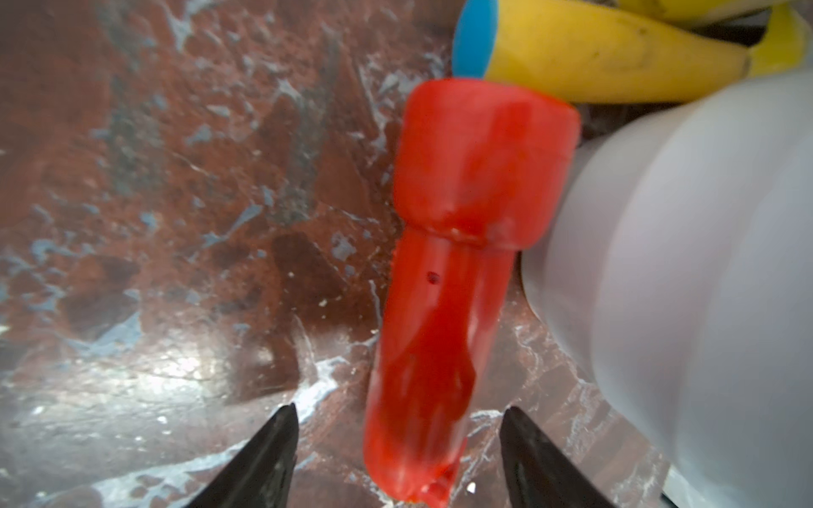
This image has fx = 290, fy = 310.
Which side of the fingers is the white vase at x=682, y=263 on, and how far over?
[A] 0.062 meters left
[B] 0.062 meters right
B
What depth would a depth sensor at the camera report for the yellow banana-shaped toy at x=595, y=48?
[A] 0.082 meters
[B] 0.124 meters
A
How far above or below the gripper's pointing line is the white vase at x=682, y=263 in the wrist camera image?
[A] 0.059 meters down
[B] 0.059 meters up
B
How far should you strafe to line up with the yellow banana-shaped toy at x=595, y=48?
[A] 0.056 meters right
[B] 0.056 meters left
A
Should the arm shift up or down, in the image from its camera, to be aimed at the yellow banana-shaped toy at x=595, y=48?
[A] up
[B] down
A
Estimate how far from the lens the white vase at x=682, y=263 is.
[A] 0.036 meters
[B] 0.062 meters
B
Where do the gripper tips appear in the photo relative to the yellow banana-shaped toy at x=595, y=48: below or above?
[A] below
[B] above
A
